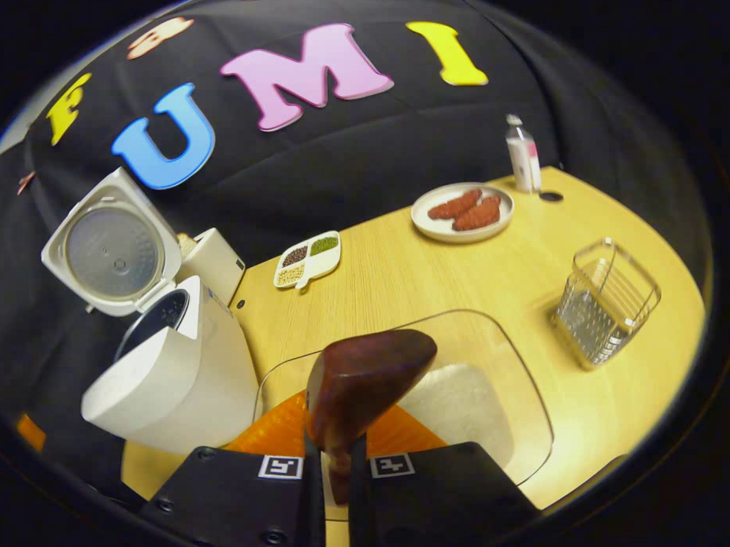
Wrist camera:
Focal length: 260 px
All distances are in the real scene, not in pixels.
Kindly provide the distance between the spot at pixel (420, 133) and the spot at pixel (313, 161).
0.291 m

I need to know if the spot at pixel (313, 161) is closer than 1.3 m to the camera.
yes

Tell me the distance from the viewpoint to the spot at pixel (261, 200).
0.597 m

